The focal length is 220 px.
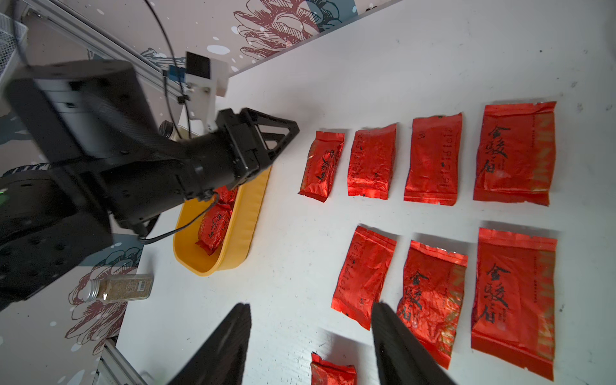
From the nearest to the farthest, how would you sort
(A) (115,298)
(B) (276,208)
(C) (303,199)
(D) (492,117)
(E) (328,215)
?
1. (D) (492,117)
2. (E) (328,215)
3. (C) (303,199)
4. (B) (276,208)
5. (A) (115,298)

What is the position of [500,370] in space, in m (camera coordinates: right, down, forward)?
(0.174, 0.153, 0.196)

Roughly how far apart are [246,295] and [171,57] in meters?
0.660

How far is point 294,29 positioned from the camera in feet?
1.591

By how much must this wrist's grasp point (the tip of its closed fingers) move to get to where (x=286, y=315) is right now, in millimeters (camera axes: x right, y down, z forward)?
(-35, 125, 229)

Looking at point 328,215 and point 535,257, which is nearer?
point 535,257

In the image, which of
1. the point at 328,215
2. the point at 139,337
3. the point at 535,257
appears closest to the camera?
the point at 535,257

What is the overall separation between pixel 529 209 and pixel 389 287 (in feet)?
0.518

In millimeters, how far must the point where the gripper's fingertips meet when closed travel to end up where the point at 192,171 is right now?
177

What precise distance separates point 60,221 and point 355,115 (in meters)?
0.344

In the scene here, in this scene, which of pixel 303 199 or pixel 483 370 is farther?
pixel 303 199

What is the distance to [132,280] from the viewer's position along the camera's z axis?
1.699 feet

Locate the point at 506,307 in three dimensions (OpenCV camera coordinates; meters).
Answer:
(0.177, 0.098, 0.193)

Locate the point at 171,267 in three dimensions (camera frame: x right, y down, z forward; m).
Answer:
(-0.331, 0.173, 0.520)

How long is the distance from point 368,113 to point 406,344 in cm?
31.3

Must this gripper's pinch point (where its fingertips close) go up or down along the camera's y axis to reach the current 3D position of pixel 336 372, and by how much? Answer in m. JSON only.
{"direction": "down", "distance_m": 0.140}

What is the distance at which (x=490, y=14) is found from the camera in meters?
0.275

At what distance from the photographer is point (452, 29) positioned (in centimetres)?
29.6

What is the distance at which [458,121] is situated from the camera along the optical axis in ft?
0.842

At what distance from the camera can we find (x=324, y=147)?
1.123 feet

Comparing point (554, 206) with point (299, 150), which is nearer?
point (554, 206)

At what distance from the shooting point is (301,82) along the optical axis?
43.6cm

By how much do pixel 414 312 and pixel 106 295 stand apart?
0.618m

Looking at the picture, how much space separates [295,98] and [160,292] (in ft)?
1.733

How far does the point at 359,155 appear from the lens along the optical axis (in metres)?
0.297

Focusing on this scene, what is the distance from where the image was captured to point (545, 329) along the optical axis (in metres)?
0.179

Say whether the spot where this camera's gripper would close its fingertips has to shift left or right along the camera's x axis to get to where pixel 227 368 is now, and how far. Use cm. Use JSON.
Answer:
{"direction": "left", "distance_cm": 3.1}
